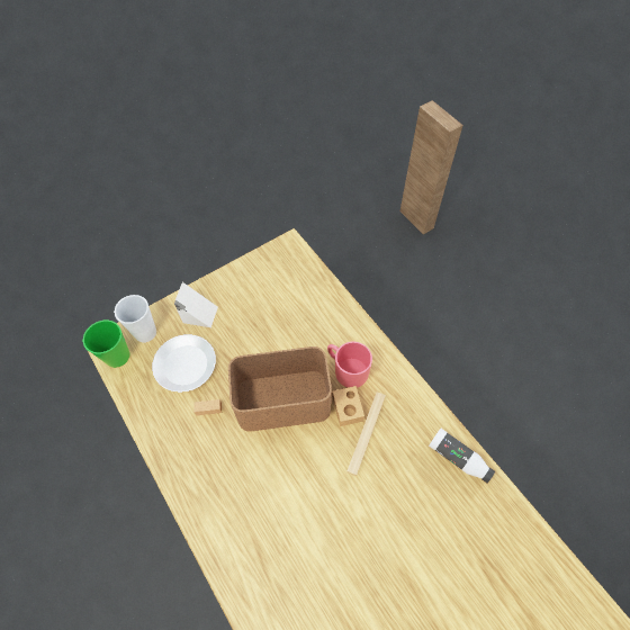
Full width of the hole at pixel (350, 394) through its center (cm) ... 1.9
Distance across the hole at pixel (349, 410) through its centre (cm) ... 2.6
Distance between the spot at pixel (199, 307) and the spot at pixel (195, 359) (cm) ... 12.4
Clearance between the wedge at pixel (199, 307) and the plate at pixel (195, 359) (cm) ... 3.5
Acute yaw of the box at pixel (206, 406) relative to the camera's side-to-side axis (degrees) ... 7
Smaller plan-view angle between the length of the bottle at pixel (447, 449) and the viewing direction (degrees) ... 50
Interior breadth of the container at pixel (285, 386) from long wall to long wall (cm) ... 11.6
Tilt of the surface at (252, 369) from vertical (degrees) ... 0
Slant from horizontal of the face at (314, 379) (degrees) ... 0
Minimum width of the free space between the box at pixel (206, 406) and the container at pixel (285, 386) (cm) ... 3.4
